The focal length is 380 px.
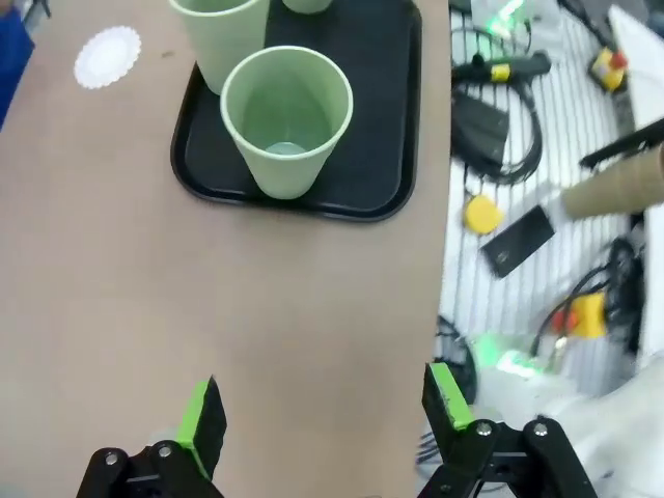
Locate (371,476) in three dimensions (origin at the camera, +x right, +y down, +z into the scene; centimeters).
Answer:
(4.6, 24.9, 36.6)

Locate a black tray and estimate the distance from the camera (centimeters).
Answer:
(384, 156), 40.3 centimeters

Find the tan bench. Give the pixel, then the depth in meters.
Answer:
(208,289), 0.367 meters

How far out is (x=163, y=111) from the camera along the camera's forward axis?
1.241ft

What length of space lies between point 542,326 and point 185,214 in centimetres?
53.3

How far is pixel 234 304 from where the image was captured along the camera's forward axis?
1.210 ft

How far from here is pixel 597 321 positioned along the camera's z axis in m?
0.49

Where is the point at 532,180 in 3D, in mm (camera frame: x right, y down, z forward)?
(360, -129, 594)

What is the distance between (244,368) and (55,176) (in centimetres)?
31.5

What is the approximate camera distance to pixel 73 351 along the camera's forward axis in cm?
34.0

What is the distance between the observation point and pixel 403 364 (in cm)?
38.2

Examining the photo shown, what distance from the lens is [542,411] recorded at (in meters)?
0.37

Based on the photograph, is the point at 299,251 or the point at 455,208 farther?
the point at 455,208

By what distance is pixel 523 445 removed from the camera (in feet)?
0.29

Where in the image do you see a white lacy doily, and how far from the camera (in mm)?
(107,58), 374 mm

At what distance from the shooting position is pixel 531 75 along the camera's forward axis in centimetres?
58.3

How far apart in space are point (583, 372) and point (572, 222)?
0.28 meters

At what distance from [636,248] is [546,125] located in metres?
0.32

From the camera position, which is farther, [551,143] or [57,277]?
[551,143]

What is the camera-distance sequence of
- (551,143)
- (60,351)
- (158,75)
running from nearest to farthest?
(60,351) < (158,75) < (551,143)
